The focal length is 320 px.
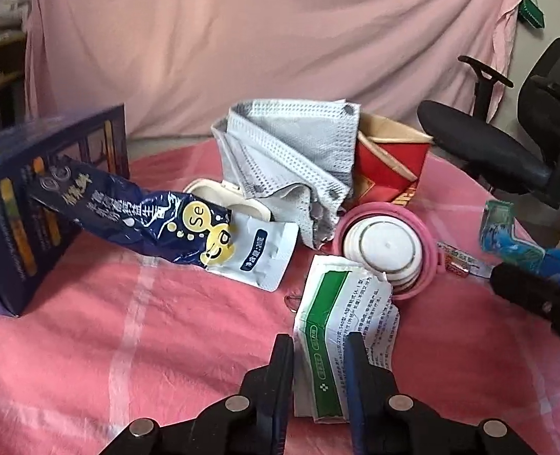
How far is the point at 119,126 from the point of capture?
0.23 m

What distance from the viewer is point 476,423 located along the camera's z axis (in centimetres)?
10.1

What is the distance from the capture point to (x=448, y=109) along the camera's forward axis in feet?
2.70

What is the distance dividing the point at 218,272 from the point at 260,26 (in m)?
1.01

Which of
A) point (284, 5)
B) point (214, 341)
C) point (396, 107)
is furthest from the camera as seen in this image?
point (396, 107)

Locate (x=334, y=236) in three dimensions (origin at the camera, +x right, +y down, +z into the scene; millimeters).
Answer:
(30, 5, 171)

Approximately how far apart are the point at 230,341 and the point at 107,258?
0.318 ft

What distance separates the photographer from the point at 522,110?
2.651 ft

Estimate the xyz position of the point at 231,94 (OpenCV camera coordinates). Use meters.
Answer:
(-0.177, -0.467, 1.028)

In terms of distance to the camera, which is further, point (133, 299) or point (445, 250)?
point (445, 250)

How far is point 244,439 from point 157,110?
1.16 metres

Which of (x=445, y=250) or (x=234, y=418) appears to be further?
(x=445, y=250)

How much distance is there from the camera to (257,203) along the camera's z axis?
17.4 centimetres

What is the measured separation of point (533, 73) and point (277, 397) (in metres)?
1.23

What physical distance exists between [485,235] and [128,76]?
1154 millimetres

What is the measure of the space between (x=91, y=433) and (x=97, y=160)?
17.5 centimetres

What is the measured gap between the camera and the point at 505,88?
97.0cm

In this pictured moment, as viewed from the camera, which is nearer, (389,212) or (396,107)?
(389,212)

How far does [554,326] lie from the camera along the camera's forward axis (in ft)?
0.33

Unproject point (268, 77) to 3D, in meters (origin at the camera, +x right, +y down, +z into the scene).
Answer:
(-0.049, -0.521, 1.001)

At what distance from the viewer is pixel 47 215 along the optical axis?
0.15 m

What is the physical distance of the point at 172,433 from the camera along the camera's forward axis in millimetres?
65

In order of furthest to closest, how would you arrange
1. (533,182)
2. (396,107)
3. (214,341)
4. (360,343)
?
(396,107), (533,182), (214,341), (360,343)
